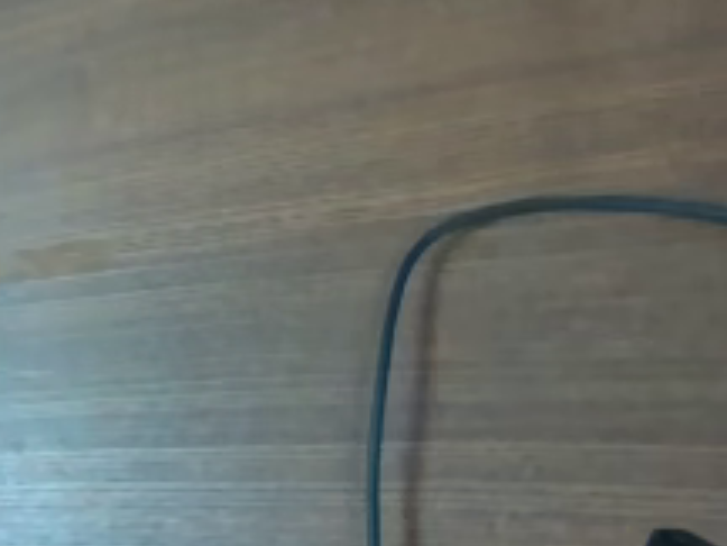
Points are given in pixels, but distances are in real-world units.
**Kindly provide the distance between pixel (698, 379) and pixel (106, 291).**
Pixel (698, 379) and pixel (106, 291) are 21.6 cm apart.

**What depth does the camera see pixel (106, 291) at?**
The camera sees pixel (106, 291) at a depth of 43.7 cm.

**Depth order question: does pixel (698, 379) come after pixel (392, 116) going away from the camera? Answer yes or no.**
no

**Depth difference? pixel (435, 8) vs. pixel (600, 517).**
The offset in depth of pixel (435, 8) relative to pixel (600, 517) is 9.0 cm.

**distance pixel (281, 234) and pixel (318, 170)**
From pixel (281, 234) to pixel (318, 170) it is 3.0 cm.

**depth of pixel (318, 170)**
Measured from the camera, pixel (318, 170) is 43.2 cm away.

